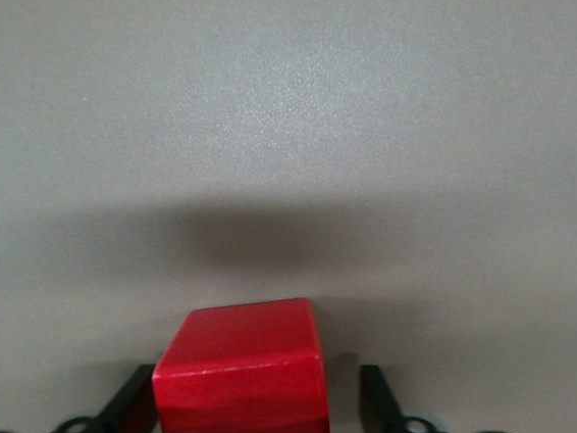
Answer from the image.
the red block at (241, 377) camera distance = 11 centimeters.
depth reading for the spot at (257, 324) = 14 centimeters.
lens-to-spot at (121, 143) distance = 15 centimeters.
